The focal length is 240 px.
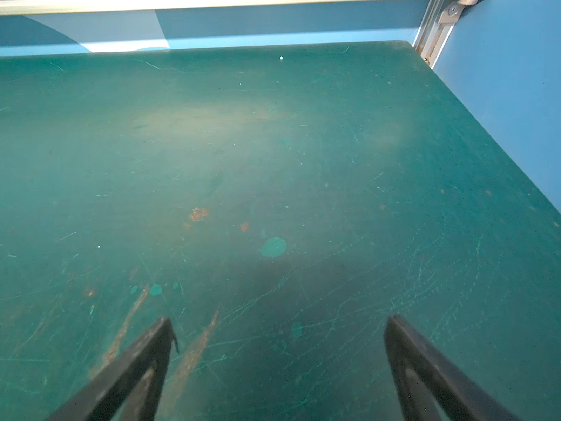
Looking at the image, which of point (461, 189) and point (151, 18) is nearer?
point (461, 189)

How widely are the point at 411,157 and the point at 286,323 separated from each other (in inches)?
7.37

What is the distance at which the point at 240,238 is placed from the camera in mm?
185

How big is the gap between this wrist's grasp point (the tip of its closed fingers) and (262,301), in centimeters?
6.6

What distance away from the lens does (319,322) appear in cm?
15.7

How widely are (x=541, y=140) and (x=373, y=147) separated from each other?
154mm

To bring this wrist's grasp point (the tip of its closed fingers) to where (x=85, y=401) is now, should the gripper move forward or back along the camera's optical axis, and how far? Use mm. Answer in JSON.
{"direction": "back", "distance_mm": 29}

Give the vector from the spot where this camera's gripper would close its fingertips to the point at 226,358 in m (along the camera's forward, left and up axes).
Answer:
(0.048, 0.029, -0.038)

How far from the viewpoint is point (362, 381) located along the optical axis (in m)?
0.14

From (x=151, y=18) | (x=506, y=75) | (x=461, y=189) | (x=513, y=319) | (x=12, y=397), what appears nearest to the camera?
(x=12, y=397)

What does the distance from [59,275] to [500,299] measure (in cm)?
30.4

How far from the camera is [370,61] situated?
32.9 cm

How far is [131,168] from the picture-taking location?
0.724ft

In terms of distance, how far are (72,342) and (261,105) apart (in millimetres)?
254

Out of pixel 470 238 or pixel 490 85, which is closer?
pixel 470 238

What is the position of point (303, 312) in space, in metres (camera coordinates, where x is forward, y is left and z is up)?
(0.159, -0.015, -0.061)

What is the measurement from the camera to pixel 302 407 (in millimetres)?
135

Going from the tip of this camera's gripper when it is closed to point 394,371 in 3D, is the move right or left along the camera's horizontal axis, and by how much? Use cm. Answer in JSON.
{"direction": "right", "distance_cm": 4.5}

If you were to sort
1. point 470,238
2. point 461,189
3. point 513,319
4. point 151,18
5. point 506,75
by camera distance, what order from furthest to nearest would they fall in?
point 151,18 > point 506,75 > point 461,189 > point 470,238 > point 513,319

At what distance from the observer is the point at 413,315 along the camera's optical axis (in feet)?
0.52

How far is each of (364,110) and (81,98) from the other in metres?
0.34

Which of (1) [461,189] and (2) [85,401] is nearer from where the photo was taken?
(2) [85,401]

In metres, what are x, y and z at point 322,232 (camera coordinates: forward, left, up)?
(0.189, -0.033, -0.016)

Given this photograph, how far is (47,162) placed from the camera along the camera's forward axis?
0.729 feet

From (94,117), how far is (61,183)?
0.303ft

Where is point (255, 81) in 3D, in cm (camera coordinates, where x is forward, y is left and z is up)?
(30.0, 3.3, 16.0)

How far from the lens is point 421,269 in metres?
0.17
